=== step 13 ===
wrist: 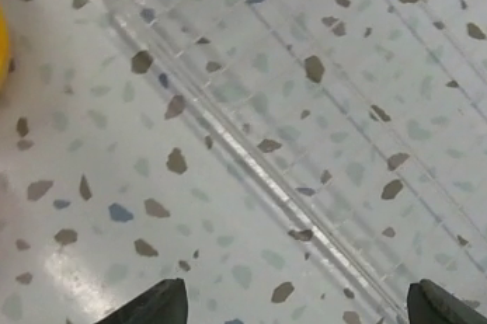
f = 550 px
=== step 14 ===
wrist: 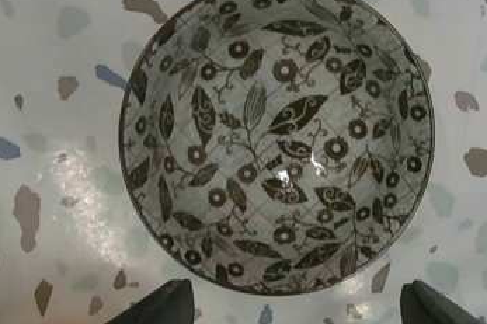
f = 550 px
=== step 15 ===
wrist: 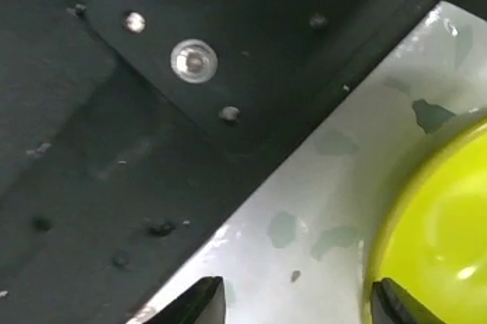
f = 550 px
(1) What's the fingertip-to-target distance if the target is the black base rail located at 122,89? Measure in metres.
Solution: 0.086 m
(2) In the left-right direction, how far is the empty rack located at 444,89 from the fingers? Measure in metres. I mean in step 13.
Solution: right: 0.118 m
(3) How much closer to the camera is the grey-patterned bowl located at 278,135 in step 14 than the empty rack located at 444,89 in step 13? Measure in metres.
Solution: 0.197 m
